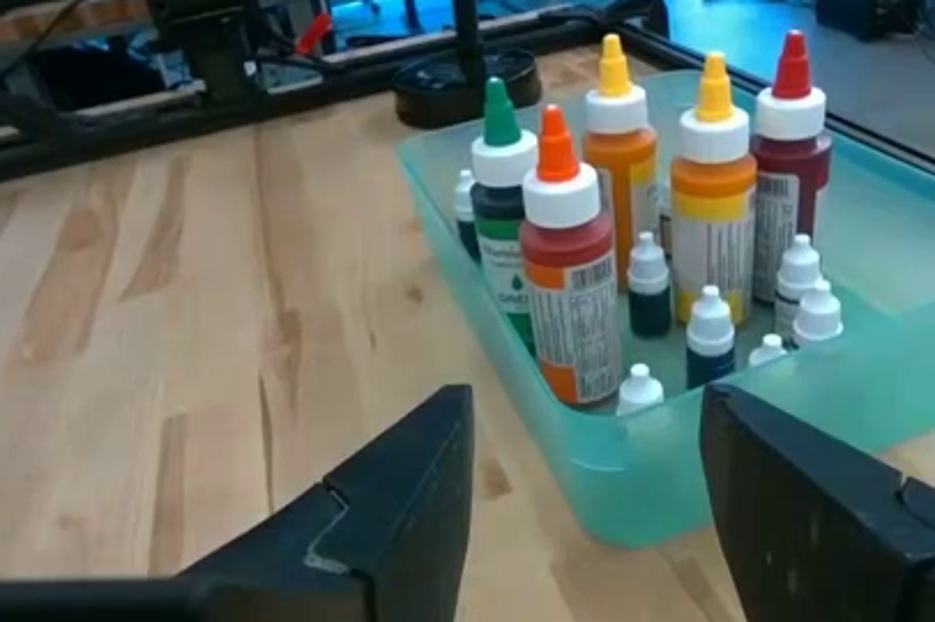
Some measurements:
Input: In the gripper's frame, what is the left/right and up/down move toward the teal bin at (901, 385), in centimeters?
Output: It's 11.2 cm right and 5.8 cm down.
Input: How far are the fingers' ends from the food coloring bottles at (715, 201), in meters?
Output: I'd put it at 0.211 m.
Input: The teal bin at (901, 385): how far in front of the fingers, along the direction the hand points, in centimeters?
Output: 12.8 cm ahead.
